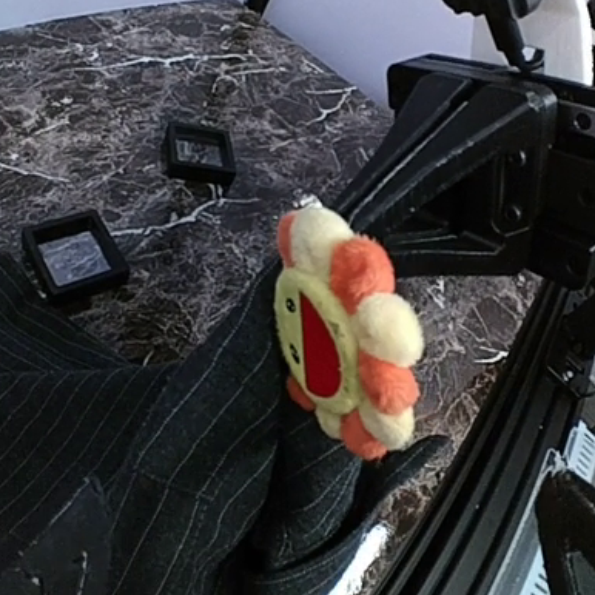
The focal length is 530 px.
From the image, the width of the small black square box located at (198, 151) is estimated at 7.4cm.
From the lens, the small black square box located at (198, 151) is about 55.6cm away.
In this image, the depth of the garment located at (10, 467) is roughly 24.3cm.
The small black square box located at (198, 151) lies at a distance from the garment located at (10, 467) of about 38.5cm.
